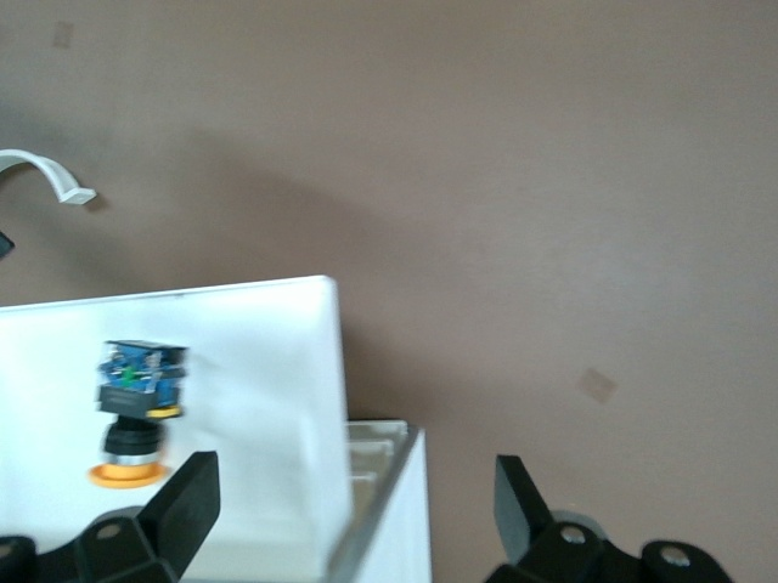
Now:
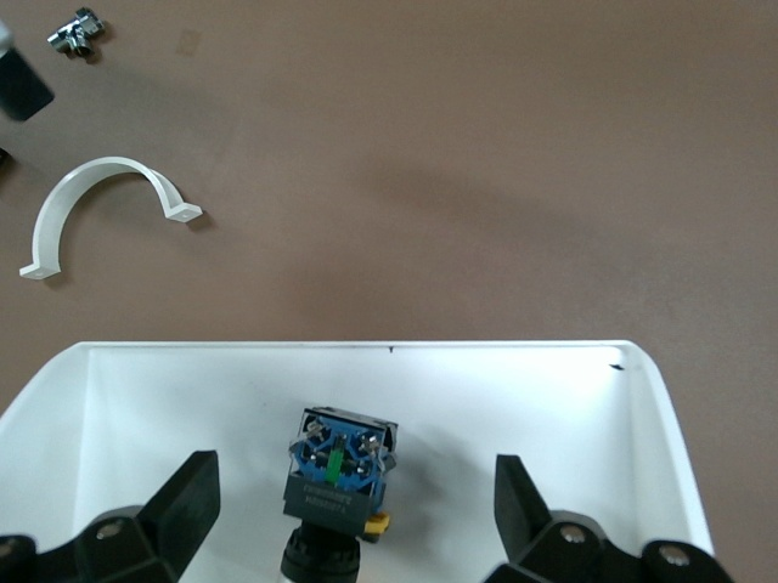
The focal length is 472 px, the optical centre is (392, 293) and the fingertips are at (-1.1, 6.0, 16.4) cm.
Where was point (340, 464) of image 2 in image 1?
[132, 375]
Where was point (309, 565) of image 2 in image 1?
[122, 441]
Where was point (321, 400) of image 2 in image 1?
[134, 334]
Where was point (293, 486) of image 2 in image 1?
[103, 392]
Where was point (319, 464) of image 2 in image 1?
[119, 376]
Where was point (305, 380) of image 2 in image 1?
[125, 322]
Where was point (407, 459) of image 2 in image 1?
[199, 371]
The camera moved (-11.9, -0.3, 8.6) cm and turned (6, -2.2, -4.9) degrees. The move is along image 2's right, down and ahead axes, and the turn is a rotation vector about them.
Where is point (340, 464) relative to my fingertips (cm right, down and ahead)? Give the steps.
In image 1: (132, 375)
Lens distortion: small
Without the rotation = (132, 375) rotated by (-6, 2.2, 4.9) degrees = (142, 403)
Disparity in x = 142 - 340 = -198 px
Pixels from centre = 142 - 392 = -250 px
Depth = (focal length · move right - pixels from centre · move ahead) / disparity = (472 · (-11.9) - (-250) · 8.6) / (-198) = (-5616.8 - (-2150)) / (-198) = -3466.8 / (-198) = 17.5 cm
Right of the camera = (x - centre x) · depth / focal length = (340 - 392) · 17.5 / 472 = -1.9 cm
Down from the camera = (y - centre y) · depth / focal length = (464 - 293) · 17.5 / 472 = 6.3 cm
Offset = (right, down, depth) - fingertips = (-1.9, 6.3, 17.5) - (-1.1, 6.0, 16.4) = (-0.8, 0.3, 1.1) cm
Would closing now pinch that exact spot? maybe
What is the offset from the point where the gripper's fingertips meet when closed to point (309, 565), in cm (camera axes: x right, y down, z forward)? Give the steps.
In image 1: (122, 441)
Lens distortion: small
Without the rotation = (122, 441) rotated by (-6, 2.2, 4.9) degrees = (122, 470)
Disparity in x = 122 - 309 = -187 px
Pixels from centre = 122 - 392 = -270 px
Depth = (focal length · move right - pixels from centre · move ahead) / disparity = (472 · (-11.9) - (-270) · 8.6) / (-187) = (-5616.8 - (-2322)) / (-187) = -3294.8 / (-187) = 17.6 cm
Right of the camera ≈ -3.1 cm
Down from the camera ≈ 10.3 cm
Offset = (right, down, depth) - fingertips = (-3.1, 10.3, 17.6) - (-1.1, 6.0, 16.4) = (-2.0, 4.3, 1.2) cm
Would closing now pinch that exact spot? no
